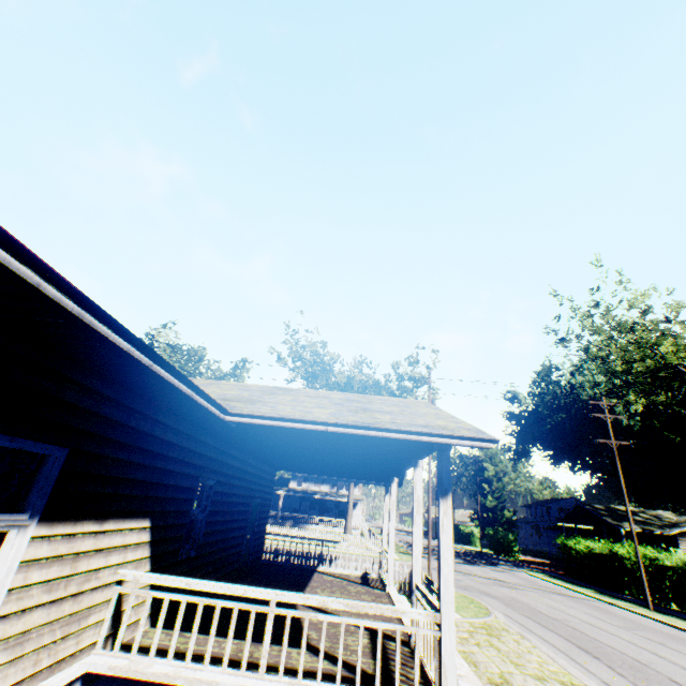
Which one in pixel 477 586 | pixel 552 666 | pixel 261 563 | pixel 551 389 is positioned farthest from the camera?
pixel 551 389

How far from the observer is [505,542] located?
41.2 m

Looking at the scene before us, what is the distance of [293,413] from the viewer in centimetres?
603

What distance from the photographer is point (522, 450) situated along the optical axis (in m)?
76.2

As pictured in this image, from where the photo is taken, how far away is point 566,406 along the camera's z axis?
6369 cm

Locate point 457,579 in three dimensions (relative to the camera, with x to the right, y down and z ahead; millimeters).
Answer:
(7218, 14944, 21688)

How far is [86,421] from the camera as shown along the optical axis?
4.33m

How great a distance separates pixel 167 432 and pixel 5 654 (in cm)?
312

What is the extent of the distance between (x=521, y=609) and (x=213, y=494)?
1586cm

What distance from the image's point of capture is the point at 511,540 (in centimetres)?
4134

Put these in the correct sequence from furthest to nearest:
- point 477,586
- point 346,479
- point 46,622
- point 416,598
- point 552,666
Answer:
point 477,586, point 346,479, point 552,666, point 416,598, point 46,622

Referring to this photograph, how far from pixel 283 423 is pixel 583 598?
2533cm

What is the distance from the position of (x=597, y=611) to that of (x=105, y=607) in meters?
22.4

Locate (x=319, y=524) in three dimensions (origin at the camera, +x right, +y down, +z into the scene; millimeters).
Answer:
(-2809, 22148, 41812)

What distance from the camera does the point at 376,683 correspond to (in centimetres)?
459

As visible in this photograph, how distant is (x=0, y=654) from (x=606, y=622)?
69.3 feet

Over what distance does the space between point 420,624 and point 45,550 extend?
6.23 m

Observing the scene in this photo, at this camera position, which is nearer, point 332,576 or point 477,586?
point 332,576

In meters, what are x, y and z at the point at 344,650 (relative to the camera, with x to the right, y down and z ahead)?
(0.03, 5.51, 6.15)

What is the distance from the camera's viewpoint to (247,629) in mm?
6566

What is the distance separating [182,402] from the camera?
5.38 m

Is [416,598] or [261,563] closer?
[416,598]

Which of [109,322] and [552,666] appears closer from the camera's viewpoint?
[109,322]
